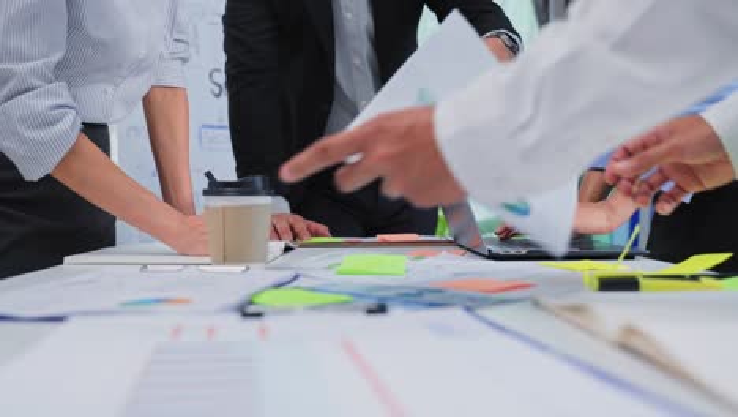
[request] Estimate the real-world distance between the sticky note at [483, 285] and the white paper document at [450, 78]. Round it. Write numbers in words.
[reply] Twenty-one centimetres
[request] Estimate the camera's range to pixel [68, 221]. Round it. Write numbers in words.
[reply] One hundred fifty-nine centimetres
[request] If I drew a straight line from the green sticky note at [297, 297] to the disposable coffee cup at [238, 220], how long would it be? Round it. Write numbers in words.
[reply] Thirty-three centimetres
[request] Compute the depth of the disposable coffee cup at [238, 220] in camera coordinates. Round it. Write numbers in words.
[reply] One hundred thirty-two centimetres
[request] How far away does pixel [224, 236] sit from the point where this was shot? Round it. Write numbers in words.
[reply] One hundred thirty-two centimetres
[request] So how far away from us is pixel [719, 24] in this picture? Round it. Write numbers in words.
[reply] Ninety-three centimetres
